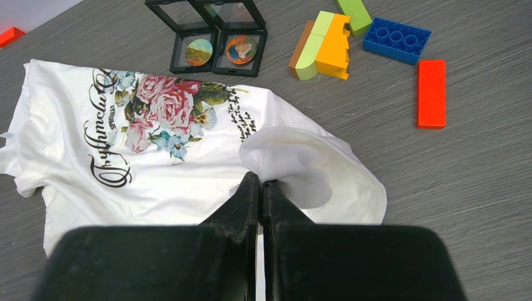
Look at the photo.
the blue block near <396, 40> to the red block near <431, 95> dist - 0.077 m
viewer distance to the blue block near <396, 40> - 0.311 m
the blue block near <396, 40> longest visible dimension - 0.063 m
camera range to the red block near <431, 95> - 0.287 m
true length of the red block near <431, 95> - 0.076 m
